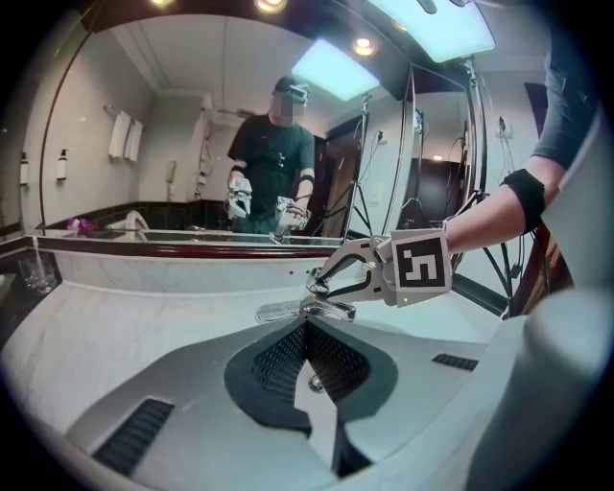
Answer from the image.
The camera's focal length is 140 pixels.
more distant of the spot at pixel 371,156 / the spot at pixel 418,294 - The spot at pixel 371,156
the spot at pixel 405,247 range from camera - 143 millimeters
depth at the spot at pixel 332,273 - 246 millimeters
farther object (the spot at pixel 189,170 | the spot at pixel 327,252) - The spot at pixel 189,170
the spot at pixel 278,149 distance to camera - 775 millimeters
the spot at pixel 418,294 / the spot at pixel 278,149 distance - 942 millimeters
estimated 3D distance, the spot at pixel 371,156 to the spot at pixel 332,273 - 1127 millimeters
